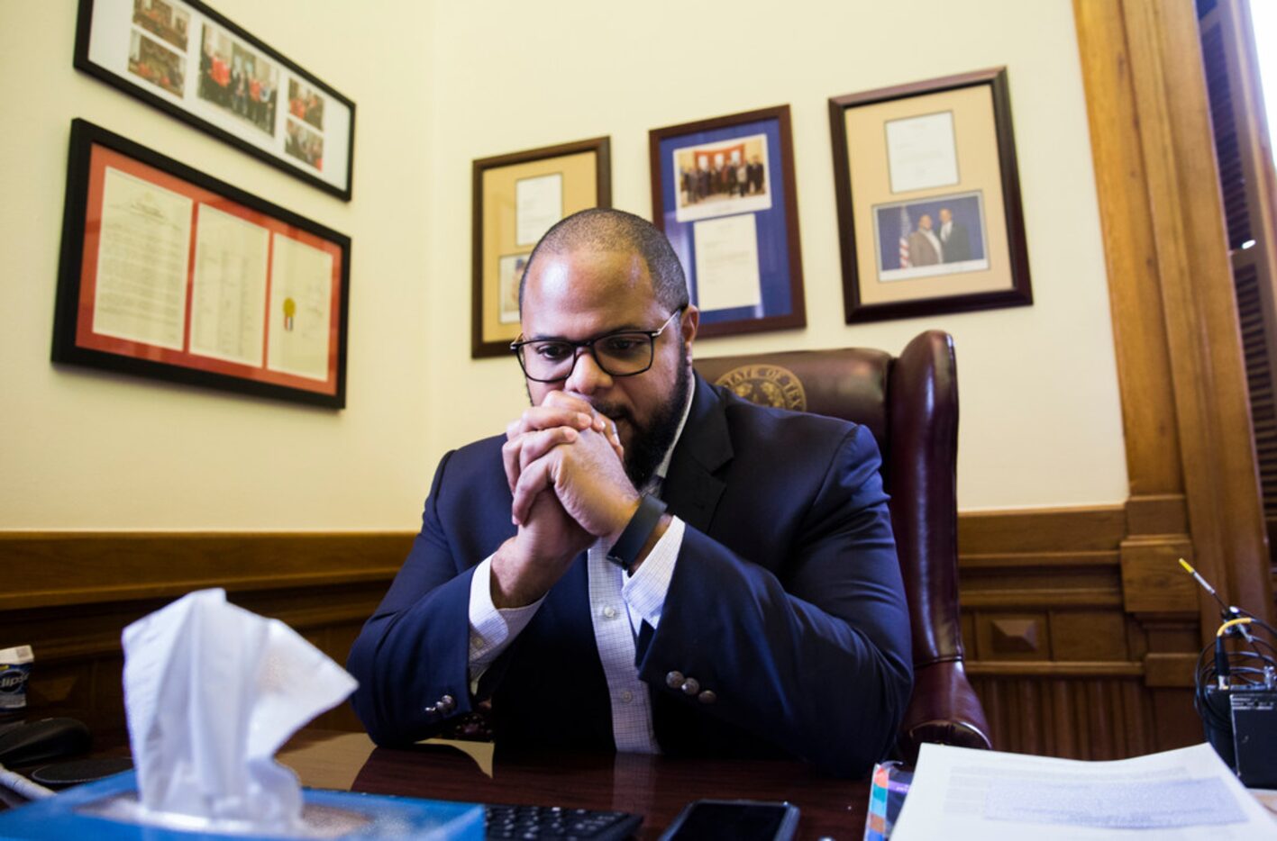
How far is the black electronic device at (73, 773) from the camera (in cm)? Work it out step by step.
Opposite edges: (30, 778), (132, 761)
Physical span ≈ 10.9 cm
Span in the image = √((132 - 30)² + (778 - 761)²) = 103 px
Focal length ≈ 840 px
Distance from the camera = focal length · physical span / span in the image = 840 · 10.9 / 103 = 88.9 cm
